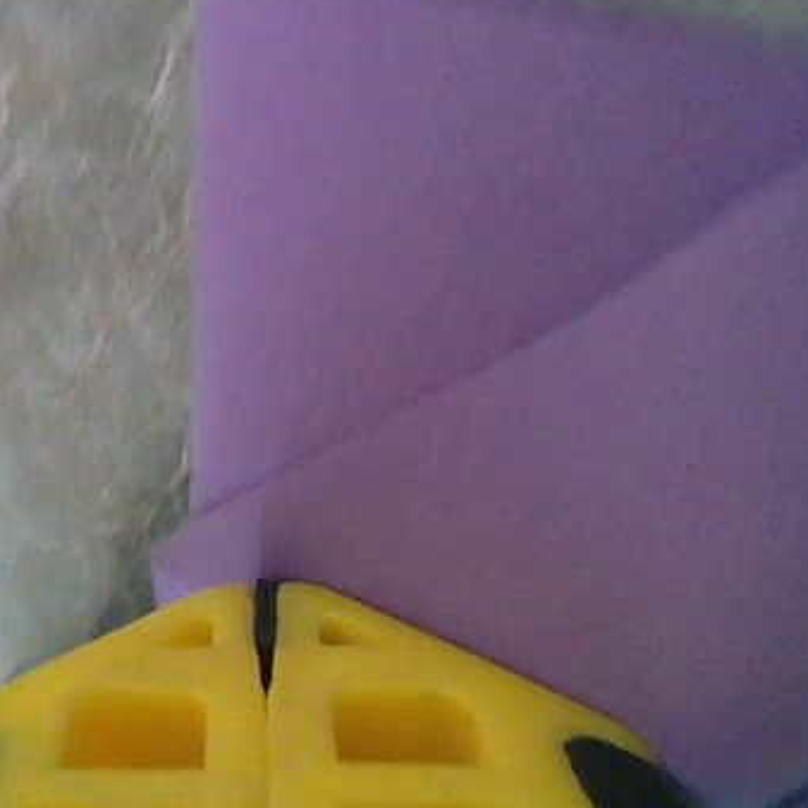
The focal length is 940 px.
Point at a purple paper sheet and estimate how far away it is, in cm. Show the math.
Pixel: (613, 350)
Endpoints: (585, 698), (637, 23)
Size in pixels = √((637 - 585)² + (698 - 23)²) = 677 px
True size ≈ 4.7 cm
Distance from the camera = focal length × true size / size in pixels = 940 × 4.7 / 677 = 6.5 cm
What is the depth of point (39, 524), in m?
0.157
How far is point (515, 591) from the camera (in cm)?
7.0
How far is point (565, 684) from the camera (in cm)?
6.8
